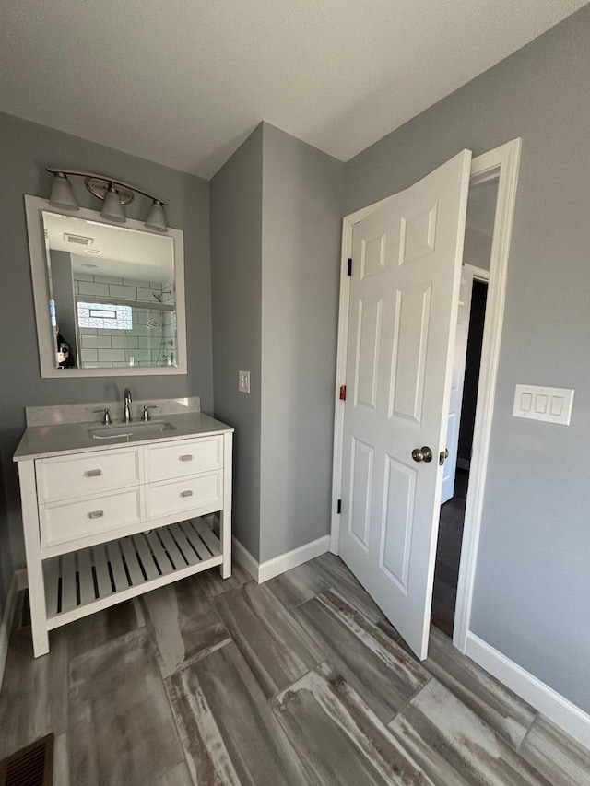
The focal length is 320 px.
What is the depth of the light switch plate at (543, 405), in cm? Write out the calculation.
Edges: (513, 401), (572, 408)
True span ≈ 21.1 cm
Apparent span = √((572 − 513)² + (408 − 401)²) = 59 px
Depth = focal length × true span / apparent span = 320 × 21.1 / 59 = 114.4 cm
